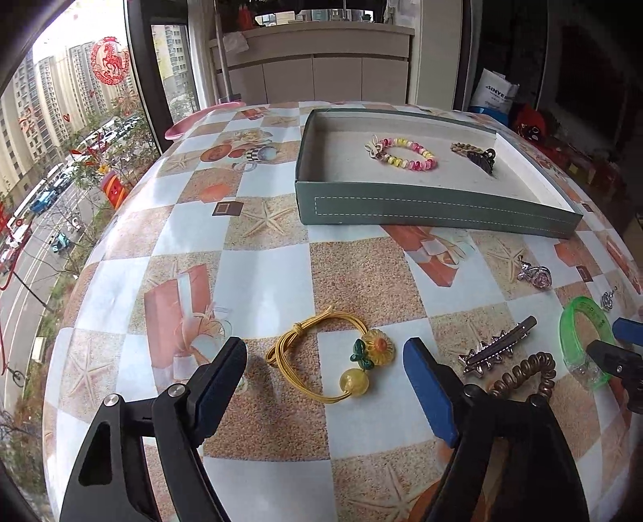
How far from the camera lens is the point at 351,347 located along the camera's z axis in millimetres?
124

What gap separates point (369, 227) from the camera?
178 mm

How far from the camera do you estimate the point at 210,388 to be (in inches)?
2.94

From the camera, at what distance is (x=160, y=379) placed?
10.7 centimetres

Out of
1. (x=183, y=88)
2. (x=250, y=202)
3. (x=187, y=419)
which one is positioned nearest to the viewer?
(x=187, y=419)

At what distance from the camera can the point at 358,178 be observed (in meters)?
0.216

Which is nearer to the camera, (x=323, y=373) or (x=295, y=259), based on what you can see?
(x=323, y=373)

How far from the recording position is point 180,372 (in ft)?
0.363

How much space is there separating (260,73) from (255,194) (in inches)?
55.58

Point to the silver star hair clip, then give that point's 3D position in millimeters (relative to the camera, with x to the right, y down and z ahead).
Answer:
(498, 349), at (97, 42, 108)

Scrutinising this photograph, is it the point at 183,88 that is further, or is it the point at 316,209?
the point at 183,88

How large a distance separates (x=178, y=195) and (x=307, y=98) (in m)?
1.420

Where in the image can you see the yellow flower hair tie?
(333, 361)

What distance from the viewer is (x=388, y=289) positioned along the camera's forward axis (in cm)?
14.5

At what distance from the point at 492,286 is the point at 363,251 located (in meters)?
0.094

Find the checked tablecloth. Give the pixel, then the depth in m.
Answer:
(257, 276), 0.152 m

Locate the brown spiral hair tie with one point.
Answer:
(522, 373)

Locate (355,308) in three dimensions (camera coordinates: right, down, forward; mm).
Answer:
(18, 19, 138)

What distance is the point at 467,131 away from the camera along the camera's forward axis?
0.279m

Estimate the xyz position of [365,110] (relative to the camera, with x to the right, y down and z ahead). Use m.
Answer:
(0.056, -0.222, 0.279)

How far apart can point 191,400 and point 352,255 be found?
127 millimetres
